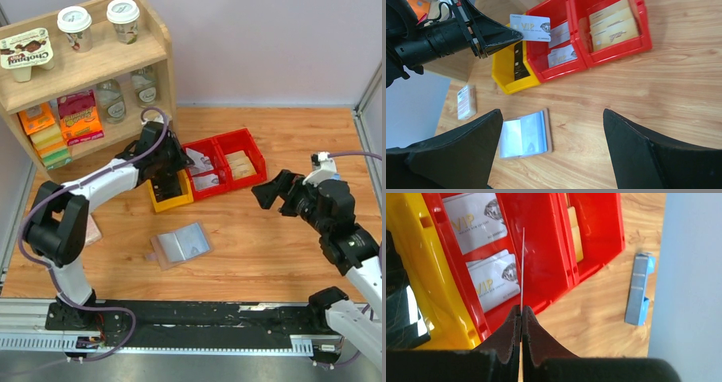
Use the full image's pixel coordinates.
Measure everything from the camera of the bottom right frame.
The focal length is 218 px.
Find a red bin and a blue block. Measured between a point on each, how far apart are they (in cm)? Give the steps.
Red bin: pixel (542, 236), depth: about 23.4 cm
Blue block: pixel (639, 289), depth: about 48.7 cm
Offset across the image: about 24.8 cm
Depth offset = 48.7 - 23.4 = 25.3 cm
Straight-line distance = sqrt(offset across the image^2 + depth offset^2) = sqrt(24.8^2 + 25.3^2) = 35.4 cm
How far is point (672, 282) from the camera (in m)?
0.62
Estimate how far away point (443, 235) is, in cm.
14.6
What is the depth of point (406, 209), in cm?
13.7
